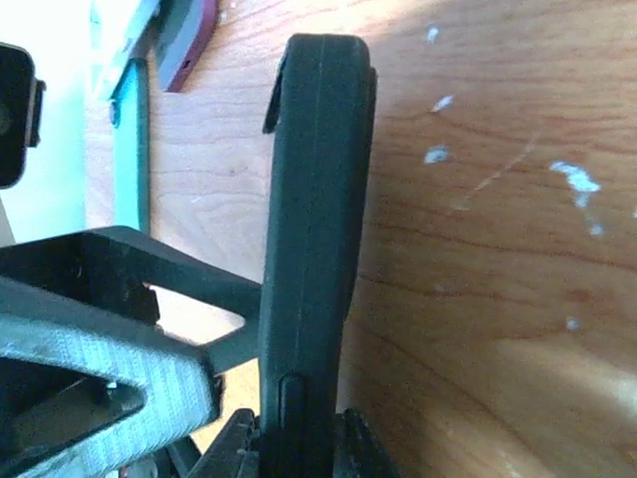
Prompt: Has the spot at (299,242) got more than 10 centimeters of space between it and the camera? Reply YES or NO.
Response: NO

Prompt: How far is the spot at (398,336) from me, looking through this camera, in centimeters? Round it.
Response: 13 centimeters or so.

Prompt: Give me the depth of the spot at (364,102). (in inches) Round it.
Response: Maybe 3 inches.

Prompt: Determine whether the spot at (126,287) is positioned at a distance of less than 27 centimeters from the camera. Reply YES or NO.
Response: YES

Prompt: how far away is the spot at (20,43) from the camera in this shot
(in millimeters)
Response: I'd say 530 millimeters.

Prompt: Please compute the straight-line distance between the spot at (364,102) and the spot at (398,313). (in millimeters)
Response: It's about 68 millimeters.

